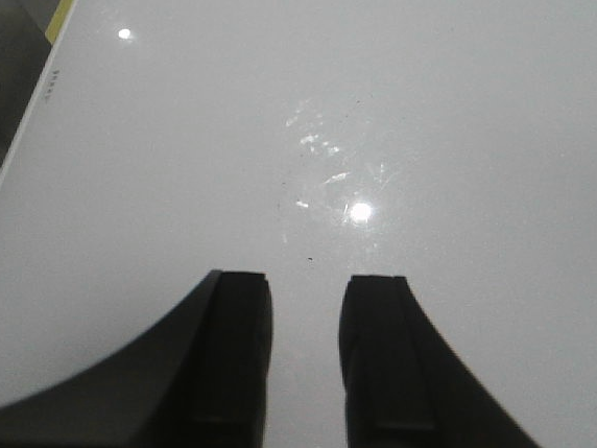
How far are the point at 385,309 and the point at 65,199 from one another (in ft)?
1.318

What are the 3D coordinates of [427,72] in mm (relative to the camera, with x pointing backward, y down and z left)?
(-432, -130, -111)

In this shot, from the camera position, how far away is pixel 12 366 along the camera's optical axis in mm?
371

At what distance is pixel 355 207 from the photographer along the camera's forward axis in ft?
1.242

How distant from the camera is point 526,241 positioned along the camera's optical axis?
34.0 cm

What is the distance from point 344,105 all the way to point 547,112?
0.519ft

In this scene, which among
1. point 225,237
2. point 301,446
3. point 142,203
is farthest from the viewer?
point 142,203

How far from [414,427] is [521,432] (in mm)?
14

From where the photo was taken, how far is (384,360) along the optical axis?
0.285 ft

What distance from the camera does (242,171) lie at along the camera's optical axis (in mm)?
417

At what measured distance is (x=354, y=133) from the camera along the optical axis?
41.4 cm

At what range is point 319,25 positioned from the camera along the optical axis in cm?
49.1

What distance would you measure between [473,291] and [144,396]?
0.957ft

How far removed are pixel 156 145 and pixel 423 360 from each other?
40.3 cm

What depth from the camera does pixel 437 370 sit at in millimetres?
85

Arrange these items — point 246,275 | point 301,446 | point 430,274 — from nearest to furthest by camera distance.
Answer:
point 246,275 < point 301,446 < point 430,274

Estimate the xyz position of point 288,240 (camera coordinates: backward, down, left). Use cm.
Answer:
(-37.6, 1.2, 0.7)

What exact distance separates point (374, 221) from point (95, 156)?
0.850ft

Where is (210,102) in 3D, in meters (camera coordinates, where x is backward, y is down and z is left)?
(-0.466, -0.111, 0.081)

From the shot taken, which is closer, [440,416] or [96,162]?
[440,416]

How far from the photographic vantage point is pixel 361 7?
492 mm

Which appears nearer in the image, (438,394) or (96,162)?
(438,394)

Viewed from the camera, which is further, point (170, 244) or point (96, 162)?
point (96, 162)
